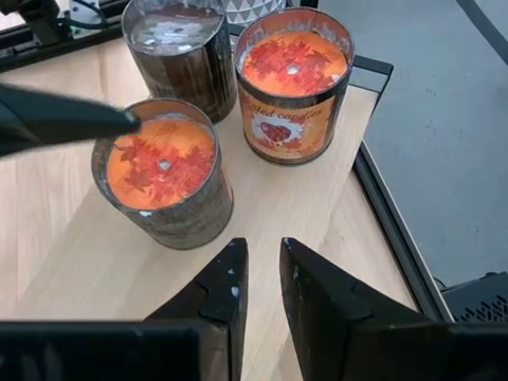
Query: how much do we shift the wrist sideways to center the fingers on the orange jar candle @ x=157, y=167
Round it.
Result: 5 cm left
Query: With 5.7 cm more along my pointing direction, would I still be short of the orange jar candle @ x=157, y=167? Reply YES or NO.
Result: YES
